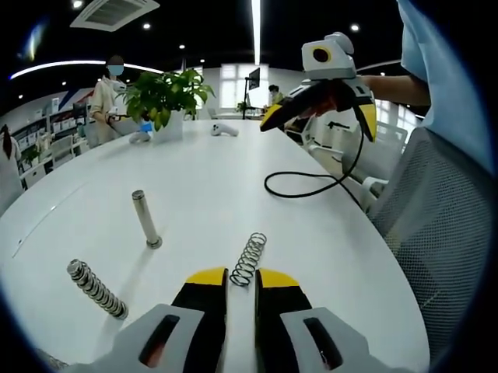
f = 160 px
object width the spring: 17 millimeters
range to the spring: 130 millimeters
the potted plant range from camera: 469 millimeters
